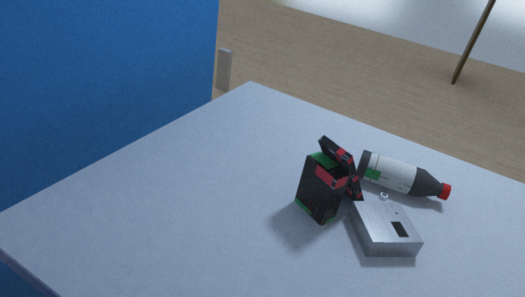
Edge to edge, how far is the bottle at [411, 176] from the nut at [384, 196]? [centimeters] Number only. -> 1.5
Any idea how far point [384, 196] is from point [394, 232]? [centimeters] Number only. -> 12.2
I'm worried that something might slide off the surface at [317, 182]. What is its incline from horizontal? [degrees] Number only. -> 90
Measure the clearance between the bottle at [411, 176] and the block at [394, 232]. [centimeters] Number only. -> 6.1
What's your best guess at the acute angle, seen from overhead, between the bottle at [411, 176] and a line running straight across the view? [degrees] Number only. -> 22
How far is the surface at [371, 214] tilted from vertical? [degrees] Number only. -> 90
